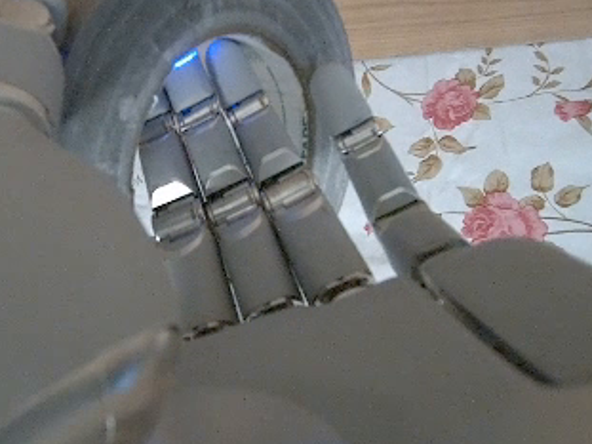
1. Depth of the spot at pixel (478, 201) from the viewer?
Roughly 16.1 inches.
2. Please give distance of the spot at pixel (423, 0) from the spot at pixel (558, 244).
Around 8.2 inches, point to point.
3. From the camera, how far is the spot at pixel (423, 0)?
15.4 inches or so.
4. the depth at the spot at pixel (202, 191)?
I'd estimate 4.5 inches.
5. Please determine whether the spot at pixel (436, 84) is closer to the camera than the spot at pixel (195, 149).
nope
6. Give the depth of the spot at pixel (558, 244) relative to the camera.
15.2 inches from the camera.
7. What's the z-distance of the spot at pixel (406, 162) from the camera?
17.0 inches or so.
